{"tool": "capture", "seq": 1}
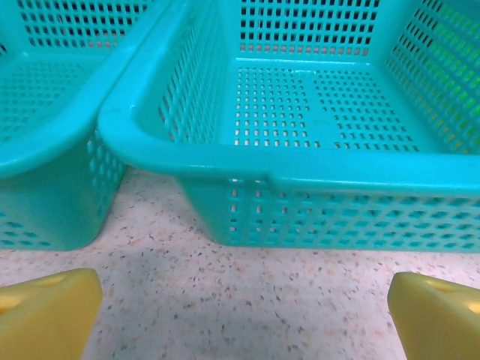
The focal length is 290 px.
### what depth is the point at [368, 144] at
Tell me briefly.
I'd estimate 10.4 inches.

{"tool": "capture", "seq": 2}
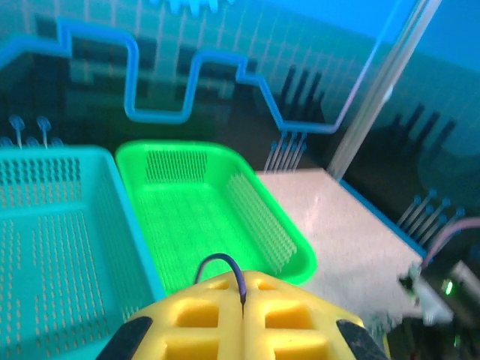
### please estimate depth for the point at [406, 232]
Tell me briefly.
The depth is 31.2 inches.

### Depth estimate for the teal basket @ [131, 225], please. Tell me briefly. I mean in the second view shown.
15.2 inches from the camera.

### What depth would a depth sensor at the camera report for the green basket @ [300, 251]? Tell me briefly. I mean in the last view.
Looks like 18.5 inches.

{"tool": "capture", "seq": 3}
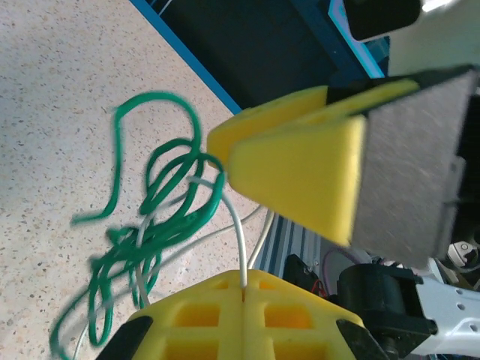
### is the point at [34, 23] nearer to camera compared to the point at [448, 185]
No

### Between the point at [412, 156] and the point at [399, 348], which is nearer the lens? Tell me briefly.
I'd say the point at [412, 156].

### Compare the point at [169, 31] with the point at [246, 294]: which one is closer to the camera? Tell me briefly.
The point at [246, 294] sits closer.

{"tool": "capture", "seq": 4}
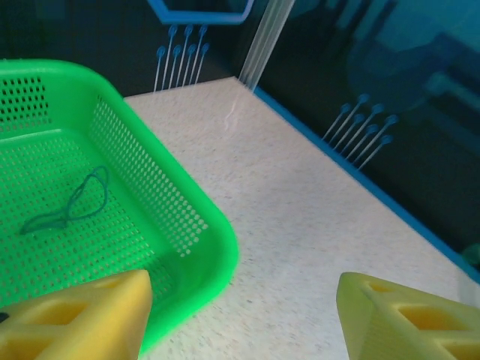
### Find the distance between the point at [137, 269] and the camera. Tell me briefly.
13.4 inches, roughly.

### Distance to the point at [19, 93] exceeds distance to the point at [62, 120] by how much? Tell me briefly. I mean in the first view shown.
8.5 inches more distance.

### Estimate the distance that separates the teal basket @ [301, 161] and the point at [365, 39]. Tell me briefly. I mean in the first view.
I'd say 14.0 inches.

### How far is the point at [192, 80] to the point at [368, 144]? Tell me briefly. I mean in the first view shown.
Roughly 6.5 inches.

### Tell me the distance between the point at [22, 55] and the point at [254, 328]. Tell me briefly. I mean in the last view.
About 17.9 inches, straight-line.

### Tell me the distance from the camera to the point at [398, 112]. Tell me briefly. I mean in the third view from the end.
The camera is 31.3 inches from the point at [398, 112].

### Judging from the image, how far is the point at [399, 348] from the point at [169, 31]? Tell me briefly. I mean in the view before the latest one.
The distance is about 20.6 inches.

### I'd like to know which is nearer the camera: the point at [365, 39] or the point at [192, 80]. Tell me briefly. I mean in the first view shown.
Looks like the point at [192, 80].

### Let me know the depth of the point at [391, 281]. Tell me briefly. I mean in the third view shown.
Roughly 11.3 inches from the viewpoint.

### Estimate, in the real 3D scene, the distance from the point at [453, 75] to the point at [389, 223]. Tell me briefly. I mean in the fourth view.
Straight line: 11.3 inches.

